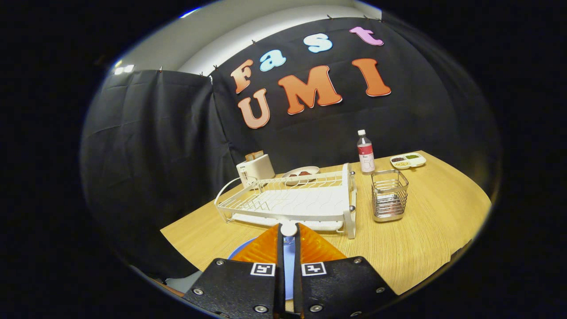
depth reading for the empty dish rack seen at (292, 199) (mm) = 456
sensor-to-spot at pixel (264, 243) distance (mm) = 101
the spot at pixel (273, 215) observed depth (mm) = 273
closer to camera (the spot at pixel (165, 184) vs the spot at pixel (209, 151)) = spot at pixel (165, 184)
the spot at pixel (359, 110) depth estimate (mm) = 663
